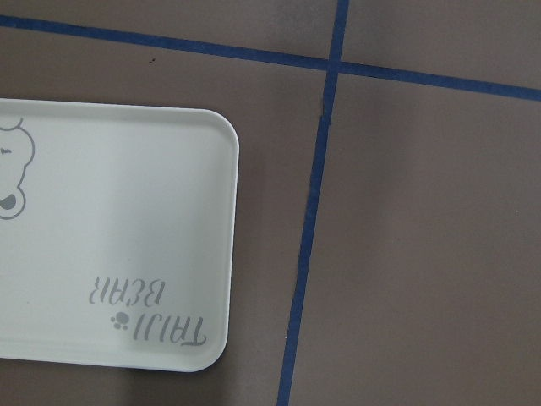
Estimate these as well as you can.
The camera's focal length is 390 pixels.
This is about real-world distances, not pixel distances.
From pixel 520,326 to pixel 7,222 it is 461 mm.
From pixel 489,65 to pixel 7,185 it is 440 mm.
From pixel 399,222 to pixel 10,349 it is 359 mm.
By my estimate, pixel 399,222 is 343 mm from the camera.
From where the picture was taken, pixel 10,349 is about 340 mm away.
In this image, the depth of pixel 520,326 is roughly 341 mm.
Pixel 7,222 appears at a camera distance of 345 mm.
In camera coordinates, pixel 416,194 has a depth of 343 mm.
